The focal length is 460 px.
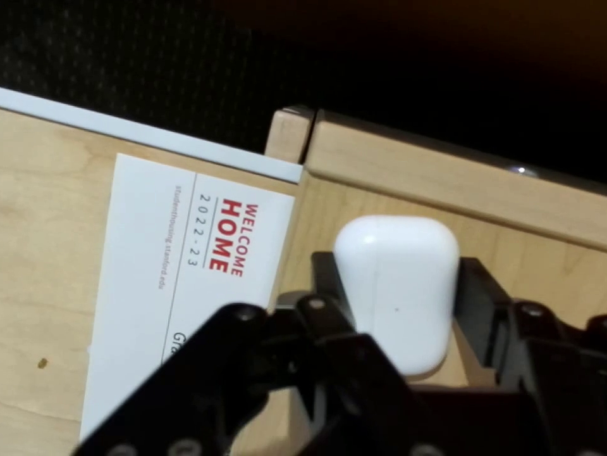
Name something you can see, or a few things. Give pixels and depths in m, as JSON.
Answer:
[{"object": "printed card", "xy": [145, 253], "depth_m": 0.222}]

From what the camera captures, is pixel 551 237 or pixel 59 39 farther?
pixel 59 39

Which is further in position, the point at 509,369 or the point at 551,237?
the point at 551,237

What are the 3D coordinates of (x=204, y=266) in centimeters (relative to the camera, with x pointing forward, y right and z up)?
(22.1, -4.7, -1.8)

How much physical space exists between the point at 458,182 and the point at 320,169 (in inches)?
2.01

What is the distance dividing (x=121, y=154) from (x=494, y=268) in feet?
0.55

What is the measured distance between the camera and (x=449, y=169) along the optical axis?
0.17 m

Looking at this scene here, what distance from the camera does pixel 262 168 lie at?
0.21 m

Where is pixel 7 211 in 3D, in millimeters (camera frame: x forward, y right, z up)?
(224, -140, 8)

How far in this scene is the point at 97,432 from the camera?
0.262 ft

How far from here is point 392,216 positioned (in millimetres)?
171

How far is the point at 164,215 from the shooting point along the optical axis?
21.6cm

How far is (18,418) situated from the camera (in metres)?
0.25

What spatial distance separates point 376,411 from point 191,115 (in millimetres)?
869

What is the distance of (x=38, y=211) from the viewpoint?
223 millimetres

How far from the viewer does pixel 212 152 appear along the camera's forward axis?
21.3cm

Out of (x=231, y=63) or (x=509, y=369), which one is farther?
(x=231, y=63)

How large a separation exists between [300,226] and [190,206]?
6.2cm
